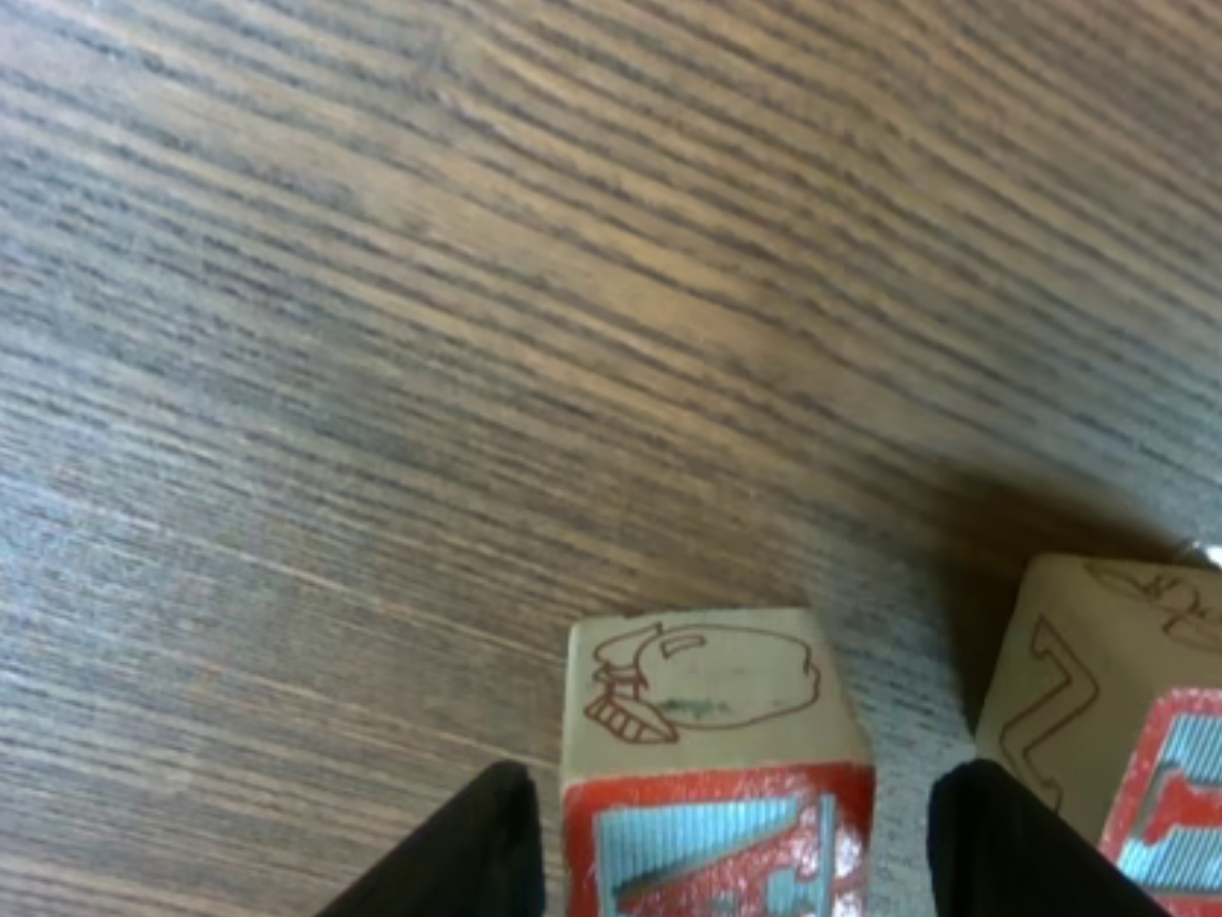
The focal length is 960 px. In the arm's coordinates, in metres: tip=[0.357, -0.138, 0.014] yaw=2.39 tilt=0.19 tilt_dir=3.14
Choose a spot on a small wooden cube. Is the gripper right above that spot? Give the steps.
Small wooden cube: at (1191, 728)
Spot straight below the gripper: (744, 813)
Gap right in the image ~ 0.044 m
Gap up in the image ~ 0.008 m
Image right, in the arm's axes = (cos(yaw), sin(yaw)) = (cos(2.39), sin(2.39)) = (-0.731, 0.683)
Image up, in the arm's axes = (-sin(yaw), cos(yaw)) = (-0.683, -0.731)
Move = gap right * image right + gap up * image up = 0.044 * (-0.731, 0.683) + 0.008 * (-0.683, -0.731) = (-0.038, 0.024) m
Target = tip + move = (0.357, -0.138) + (-0.038, 0.024) = (0.319, -0.114) m
Distance to move = sqrt((-0.038)**2 + 0.024**2) = 0.045 m
Lined up (within 0.02 m)? 0.045 >= 0.02, so no
